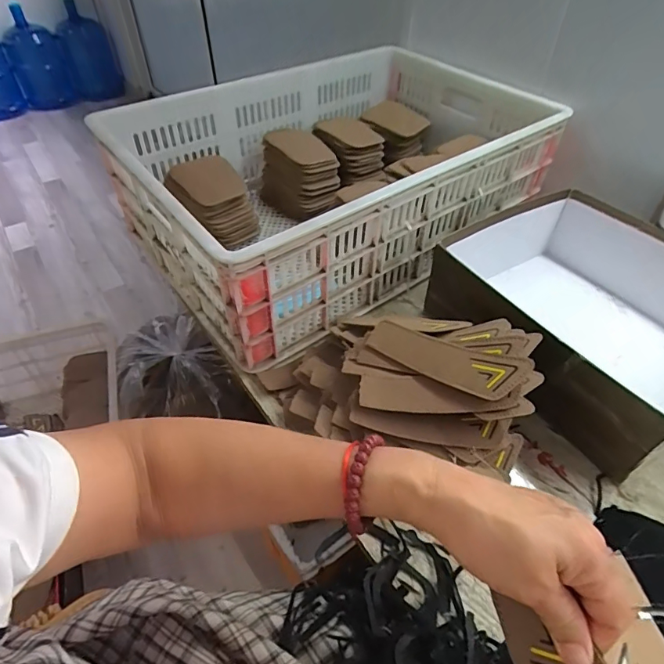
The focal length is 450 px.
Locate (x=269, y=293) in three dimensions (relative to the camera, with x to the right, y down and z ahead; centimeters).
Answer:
(-6.9, -4.3, 49.7)

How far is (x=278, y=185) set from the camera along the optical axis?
80.1 centimetres

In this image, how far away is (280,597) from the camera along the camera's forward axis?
0.44 meters

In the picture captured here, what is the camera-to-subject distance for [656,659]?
36.3 centimetres

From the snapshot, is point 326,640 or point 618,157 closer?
point 326,640

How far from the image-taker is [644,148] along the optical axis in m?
0.73

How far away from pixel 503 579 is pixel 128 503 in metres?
0.21

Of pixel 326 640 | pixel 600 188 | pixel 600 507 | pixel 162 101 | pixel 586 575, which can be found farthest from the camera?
pixel 600 188

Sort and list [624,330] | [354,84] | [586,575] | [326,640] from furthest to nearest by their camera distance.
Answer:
1. [354,84]
2. [624,330]
3. [326,640]
4. [586,575]

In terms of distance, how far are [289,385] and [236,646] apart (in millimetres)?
268

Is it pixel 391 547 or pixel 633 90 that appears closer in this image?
pixel 391 547

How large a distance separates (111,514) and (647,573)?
17.48 inches

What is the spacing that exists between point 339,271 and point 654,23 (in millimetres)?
557

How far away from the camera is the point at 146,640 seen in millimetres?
363

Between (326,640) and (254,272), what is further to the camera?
(254,272)

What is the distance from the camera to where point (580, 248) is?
0.70 metres

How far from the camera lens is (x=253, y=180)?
3.050 feet

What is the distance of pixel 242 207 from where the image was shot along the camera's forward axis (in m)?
0.71

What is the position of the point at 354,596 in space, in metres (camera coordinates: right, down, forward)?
(0.021, 0.244, 0.417)

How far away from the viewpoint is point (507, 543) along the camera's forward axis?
22.4cm

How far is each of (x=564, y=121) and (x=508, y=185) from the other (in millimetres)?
127

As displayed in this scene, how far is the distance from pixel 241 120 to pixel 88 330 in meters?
0.71

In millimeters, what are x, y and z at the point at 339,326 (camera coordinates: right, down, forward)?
(9, -7, 569)
